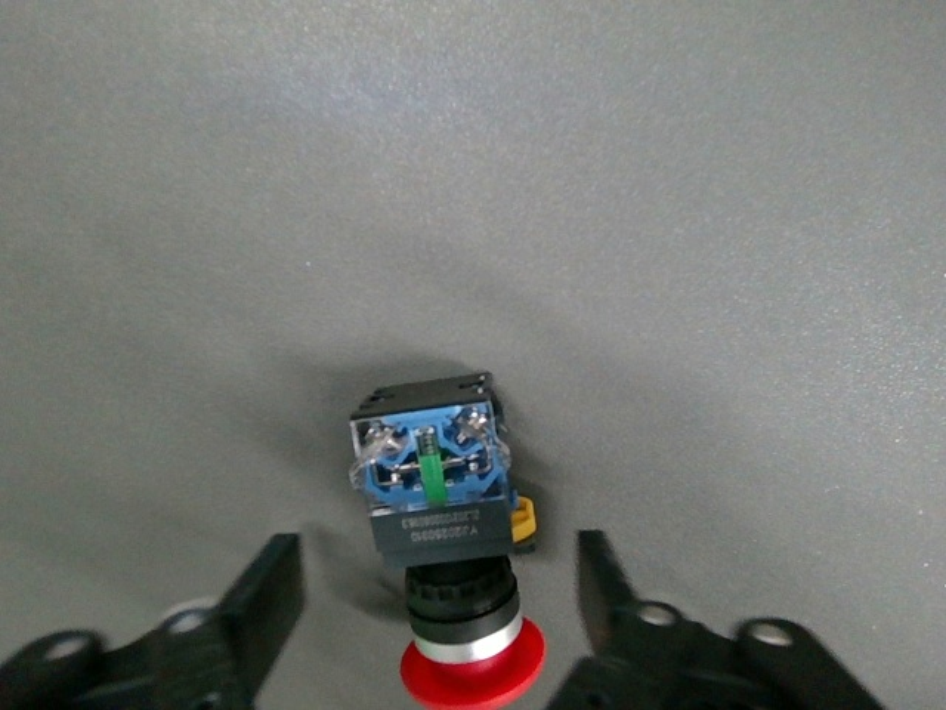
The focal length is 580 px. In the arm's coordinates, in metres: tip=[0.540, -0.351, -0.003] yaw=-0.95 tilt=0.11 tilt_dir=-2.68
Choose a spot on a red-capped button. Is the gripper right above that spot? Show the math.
Red-capped button: pixel (435, 505)
Spot straight below the gripper: (441, 578)
Error right in the picture ≈ 0.001 m
Error up in the picture ≈ 0.035 m
Picture right, in the arm's axes = (cos(yaw), sin(yaw)) = (cos(-0.95), sin(-0.95)) = (0.582, -0.813)
Picture up, in the arm's axes = (-sin(yaw), cos(yaw)) = (0.813, 0.582)
Move = error right × picture right + error up × picture up = 0.001 × (0.582, -0.813) + 0.035 × (0.813, 0.582) = (0.029, 0.020) m
Goal = tip + move = (0.540, -0.351) + (0.029, 0.020) = (0.569, -0.331) m
Distance to move = √(0.029² + 0.020²) = 0.035 m
Lined up (within 0.02 m)? 0.035 ≥ 0.02, so no
